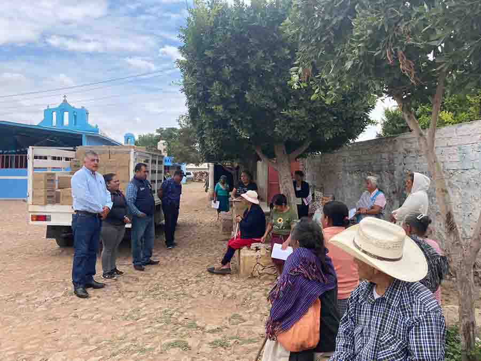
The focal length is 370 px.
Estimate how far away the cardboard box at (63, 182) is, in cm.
757.0
